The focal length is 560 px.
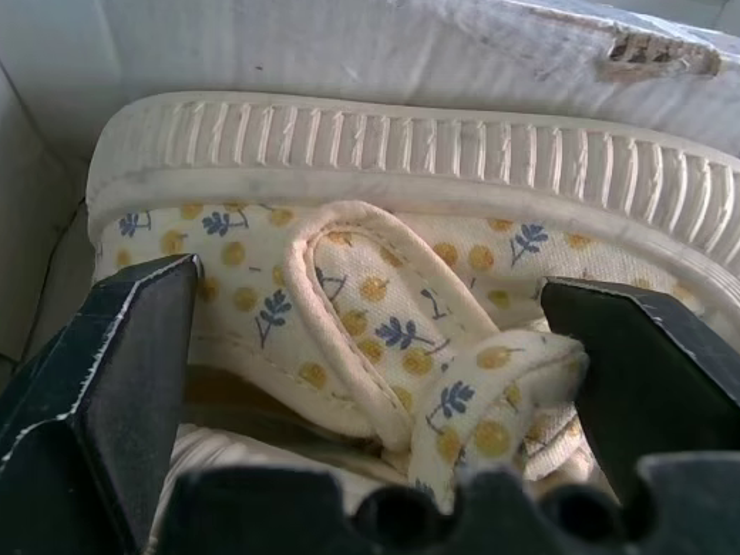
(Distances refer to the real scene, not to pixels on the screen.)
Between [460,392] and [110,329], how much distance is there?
0.163 feet

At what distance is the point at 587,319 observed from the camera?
0.090 meters

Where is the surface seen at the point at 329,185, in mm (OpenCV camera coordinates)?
(-7, -17, 100)

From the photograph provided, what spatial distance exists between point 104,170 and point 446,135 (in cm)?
6.6

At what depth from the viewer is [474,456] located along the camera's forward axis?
79mm

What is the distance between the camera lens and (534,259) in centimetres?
10.3

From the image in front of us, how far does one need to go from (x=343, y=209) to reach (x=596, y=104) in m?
0.054

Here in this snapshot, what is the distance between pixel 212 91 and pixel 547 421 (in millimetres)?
85

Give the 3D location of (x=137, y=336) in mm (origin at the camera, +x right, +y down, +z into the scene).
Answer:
(-30, 8, 70)

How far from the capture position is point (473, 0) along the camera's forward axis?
100 mm

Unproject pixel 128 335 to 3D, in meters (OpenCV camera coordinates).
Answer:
(-0.029, 0.007, 0.067)

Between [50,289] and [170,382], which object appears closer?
[170,382]

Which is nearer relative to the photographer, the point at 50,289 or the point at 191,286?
the point at 191,286

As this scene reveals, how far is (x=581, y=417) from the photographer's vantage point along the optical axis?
0.092 metres

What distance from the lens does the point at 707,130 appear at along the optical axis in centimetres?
11.5

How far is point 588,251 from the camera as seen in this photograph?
0.105 meters

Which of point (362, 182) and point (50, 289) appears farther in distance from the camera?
point (50, 289)

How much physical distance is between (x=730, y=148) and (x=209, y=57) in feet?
0.354

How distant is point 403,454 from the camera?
0.096 m

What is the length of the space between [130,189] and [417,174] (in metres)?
0.054

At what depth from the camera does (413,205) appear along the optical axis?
0.337 ft
